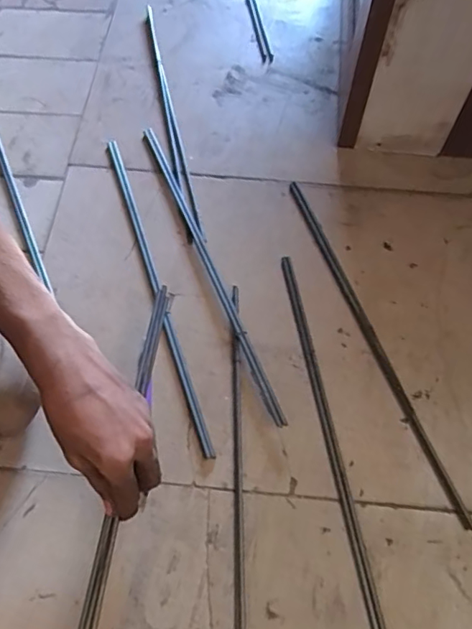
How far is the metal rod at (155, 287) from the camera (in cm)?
54.9
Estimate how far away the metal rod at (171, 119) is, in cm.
65.2
